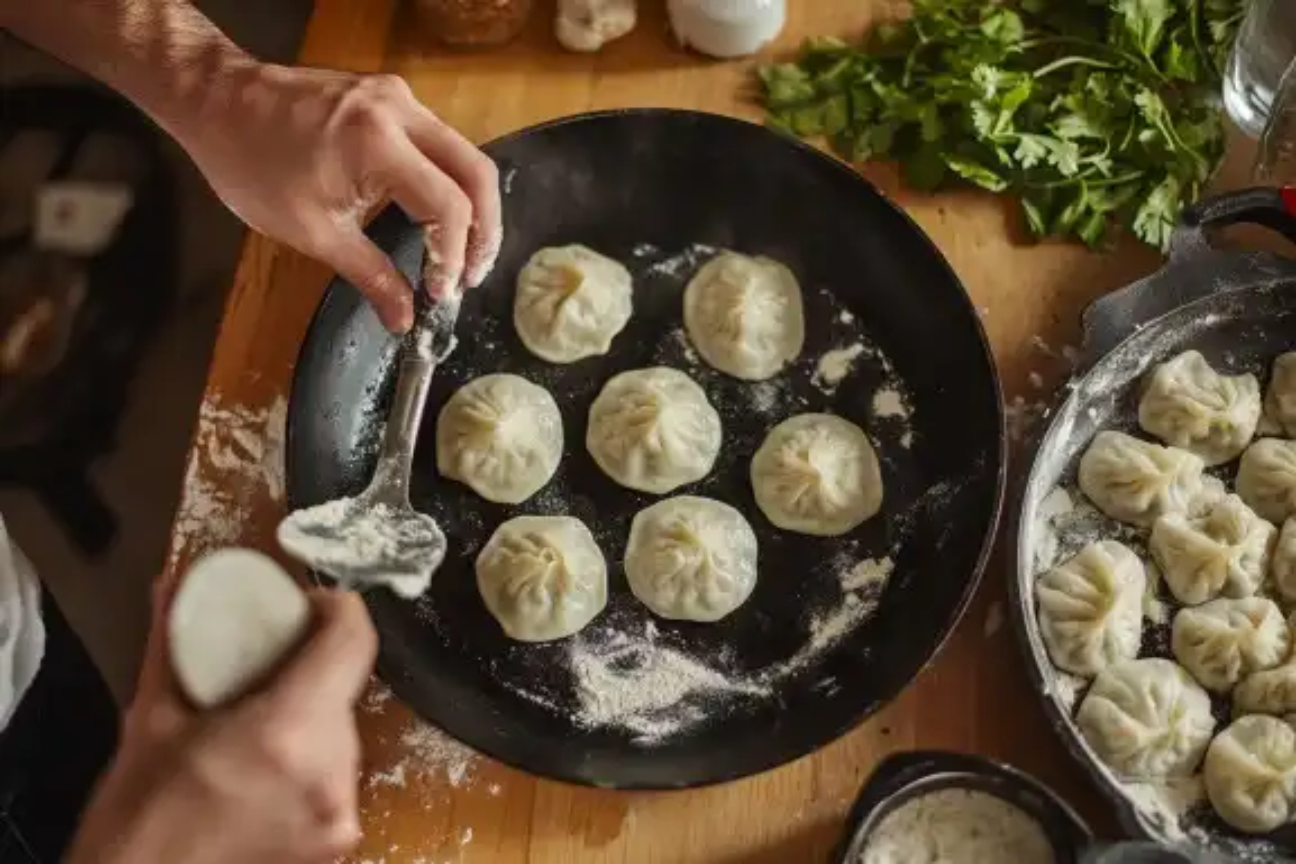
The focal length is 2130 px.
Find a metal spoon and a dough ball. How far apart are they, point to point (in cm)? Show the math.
Metal spoon: pixel (385, 503), depth ≈ 90.1 cm
Dough ball: pixel (234, 624), depth ≈ 80.5 cm
Difference in the image plane ≈ 6.2 cm
Depth difference = 90.1 − 80.5 = 9.6 cm
Straight-line distance = √(difference in the image plane² + depth difference²) = √(6.2² + 9.6²) = 11.4 cm
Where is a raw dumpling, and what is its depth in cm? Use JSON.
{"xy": [1146, 719], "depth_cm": 89.2}
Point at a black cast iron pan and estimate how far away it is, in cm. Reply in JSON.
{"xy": [800, 575], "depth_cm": 96.3}
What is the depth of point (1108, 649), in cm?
91.5
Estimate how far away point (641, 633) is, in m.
0.952
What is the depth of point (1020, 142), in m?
0.998
